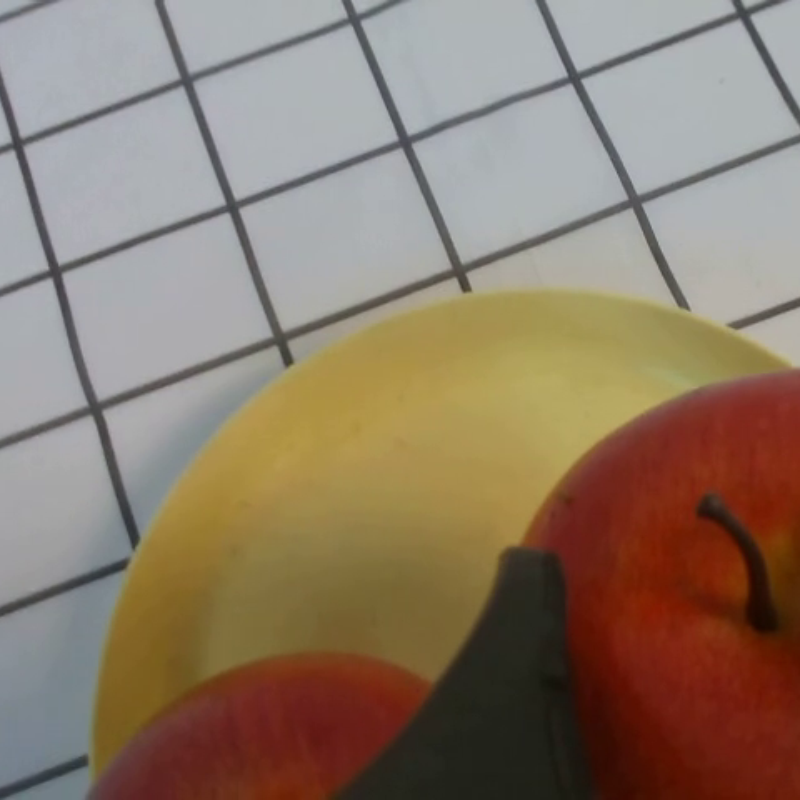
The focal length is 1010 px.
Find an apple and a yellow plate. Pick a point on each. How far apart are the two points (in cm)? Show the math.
Apple: pixel (792, 550), depth ≈ 10.2 cm
Yellow plate: pixel (349, 512), depth ≈ 24.3 cm
Gap in the image plane ≈ 6.5 cm
Depth gap = 24.3 − 10.2 = 14.1 cm
Total distance = √(gap in the image plane² + depth gap²) = √(6.5² + 14.1²) = 15.5 cm
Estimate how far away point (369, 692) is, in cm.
16.6
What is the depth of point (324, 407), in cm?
24.2
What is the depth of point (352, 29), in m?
0.286
